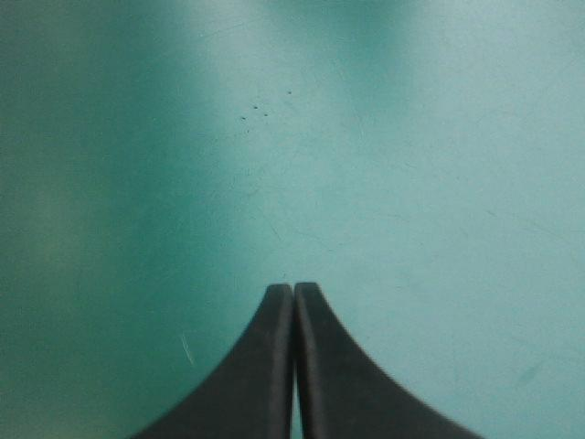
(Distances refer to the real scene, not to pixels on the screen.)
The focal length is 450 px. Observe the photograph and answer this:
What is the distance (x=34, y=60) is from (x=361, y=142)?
0.262 metres

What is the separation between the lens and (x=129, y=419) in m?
0.233

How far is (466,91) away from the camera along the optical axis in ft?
1.105

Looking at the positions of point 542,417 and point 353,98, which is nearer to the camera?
point 542,417

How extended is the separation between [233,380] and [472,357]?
0.688 feet

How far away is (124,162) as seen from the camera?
310 mm

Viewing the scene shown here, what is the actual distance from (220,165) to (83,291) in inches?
4.47

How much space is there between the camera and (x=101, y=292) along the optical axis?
26.5 cm

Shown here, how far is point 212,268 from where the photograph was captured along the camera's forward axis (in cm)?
27.1

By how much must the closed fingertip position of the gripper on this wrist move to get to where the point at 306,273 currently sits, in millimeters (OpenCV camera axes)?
(9, 14, 149)

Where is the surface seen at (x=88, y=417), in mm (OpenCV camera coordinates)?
(-103, 113, 234)

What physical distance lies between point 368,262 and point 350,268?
0.012 m

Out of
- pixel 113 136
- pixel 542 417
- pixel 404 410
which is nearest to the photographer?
pixel 404 410

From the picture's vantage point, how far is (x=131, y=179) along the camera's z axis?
303mm

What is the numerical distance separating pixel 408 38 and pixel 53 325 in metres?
0.321

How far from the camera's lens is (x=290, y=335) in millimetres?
95

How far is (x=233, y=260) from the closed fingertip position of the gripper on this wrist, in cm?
15.8

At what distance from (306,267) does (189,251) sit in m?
0.072

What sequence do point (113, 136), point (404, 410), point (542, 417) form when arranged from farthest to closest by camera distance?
point (113, 136) > point (542, 417) > point (404, 410)

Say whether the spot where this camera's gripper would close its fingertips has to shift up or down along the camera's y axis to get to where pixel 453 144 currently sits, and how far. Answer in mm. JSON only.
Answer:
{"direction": "up", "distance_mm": 67}

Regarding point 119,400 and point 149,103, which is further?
point 149,103

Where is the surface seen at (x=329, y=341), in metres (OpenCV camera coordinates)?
(0.008, 0.027, 0.086)

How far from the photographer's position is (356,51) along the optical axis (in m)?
0.358

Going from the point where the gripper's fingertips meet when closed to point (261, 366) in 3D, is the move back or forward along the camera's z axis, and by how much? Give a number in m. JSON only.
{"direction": "back", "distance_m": 0.042}

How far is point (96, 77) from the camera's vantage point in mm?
348

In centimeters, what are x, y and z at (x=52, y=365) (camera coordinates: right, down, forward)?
(-12.7, 9.1, 24.6)
